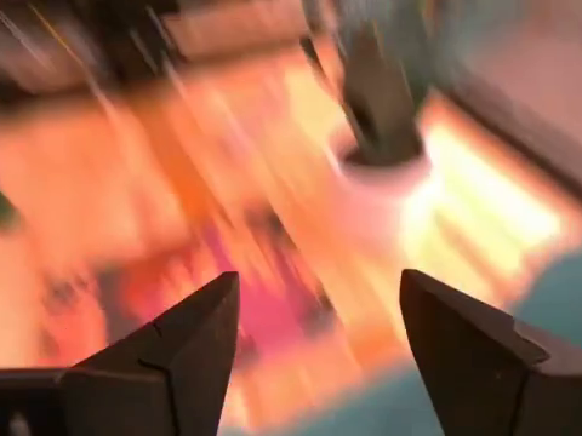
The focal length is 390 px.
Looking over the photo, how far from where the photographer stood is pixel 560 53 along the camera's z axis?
7.038 ft

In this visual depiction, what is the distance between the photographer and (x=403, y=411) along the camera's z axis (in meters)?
0.262

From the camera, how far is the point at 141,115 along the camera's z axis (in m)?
0.540

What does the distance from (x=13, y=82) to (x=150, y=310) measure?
44.0 cm

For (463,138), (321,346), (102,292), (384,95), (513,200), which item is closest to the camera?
(384,95)

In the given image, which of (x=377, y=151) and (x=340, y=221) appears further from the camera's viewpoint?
(x=340, y=221)

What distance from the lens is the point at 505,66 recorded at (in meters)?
2.069

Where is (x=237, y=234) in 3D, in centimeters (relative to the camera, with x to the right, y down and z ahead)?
(-5.2, 1.6, 37.6)

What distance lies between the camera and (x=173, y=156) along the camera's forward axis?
18.58 inches

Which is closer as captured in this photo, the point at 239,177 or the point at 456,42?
the point at 456,42

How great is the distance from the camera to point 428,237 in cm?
36.7

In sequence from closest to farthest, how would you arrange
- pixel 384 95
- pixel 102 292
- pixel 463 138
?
1. pixel 384 95
2. pixel 102 292
3. pixel 463 138

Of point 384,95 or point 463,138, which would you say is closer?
point 384,95

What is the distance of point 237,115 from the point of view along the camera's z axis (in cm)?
52.6

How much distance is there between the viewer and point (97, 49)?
0.589m

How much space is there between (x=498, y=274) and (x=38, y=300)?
400 mm

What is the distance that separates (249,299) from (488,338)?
27.1 centimetres

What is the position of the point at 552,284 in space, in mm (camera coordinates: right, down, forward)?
(216, 55, 323)

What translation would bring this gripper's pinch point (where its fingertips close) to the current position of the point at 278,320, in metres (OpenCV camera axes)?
(-0.020, 0.063, 0.203)

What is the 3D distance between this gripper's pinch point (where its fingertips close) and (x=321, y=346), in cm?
20.3

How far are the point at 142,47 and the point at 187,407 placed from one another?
1.993ft

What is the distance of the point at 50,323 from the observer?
322mm

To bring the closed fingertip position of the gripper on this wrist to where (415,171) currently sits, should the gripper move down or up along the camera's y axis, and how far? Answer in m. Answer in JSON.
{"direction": "up", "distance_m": 0.057}

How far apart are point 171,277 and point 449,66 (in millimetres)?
275

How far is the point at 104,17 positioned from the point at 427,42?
45.7 cm

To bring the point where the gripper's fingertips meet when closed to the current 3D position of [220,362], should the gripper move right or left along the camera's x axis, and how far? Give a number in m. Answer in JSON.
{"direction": "left", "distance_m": 0.025}

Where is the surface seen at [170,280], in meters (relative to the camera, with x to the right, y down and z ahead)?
(-0.106, 0.055, 0.343)
